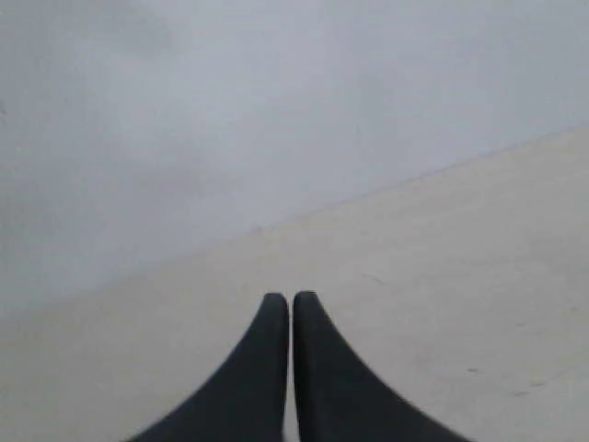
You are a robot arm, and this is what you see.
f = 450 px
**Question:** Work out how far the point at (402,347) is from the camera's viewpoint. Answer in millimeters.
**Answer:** 408 mm

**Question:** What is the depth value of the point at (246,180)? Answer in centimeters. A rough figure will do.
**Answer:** 69 cm

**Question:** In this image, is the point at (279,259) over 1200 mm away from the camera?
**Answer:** no

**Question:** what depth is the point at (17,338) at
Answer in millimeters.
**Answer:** 786 mm

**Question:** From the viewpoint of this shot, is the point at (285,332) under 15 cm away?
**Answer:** yes

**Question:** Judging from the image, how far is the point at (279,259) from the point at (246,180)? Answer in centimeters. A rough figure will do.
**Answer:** 13 cm

